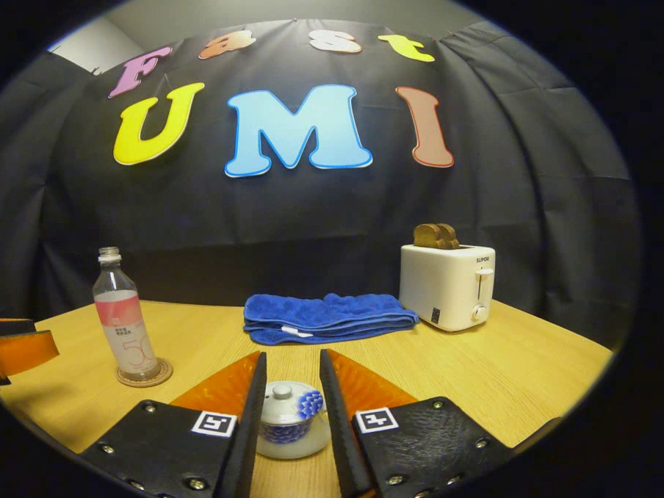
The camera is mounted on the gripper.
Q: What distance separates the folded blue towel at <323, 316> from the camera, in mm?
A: 455 millimeters or so.
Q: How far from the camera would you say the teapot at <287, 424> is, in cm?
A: Depth: 11.2 centimeters.
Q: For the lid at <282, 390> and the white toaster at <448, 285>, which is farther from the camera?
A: The white toaster is more distant.
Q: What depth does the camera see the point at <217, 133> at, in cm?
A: Depth: 55.2 centimeters.
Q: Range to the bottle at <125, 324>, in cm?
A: Around 18.7 centimeters.
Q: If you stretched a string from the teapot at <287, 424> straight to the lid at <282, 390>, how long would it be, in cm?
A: About 3.0 centimeters, straight-line.
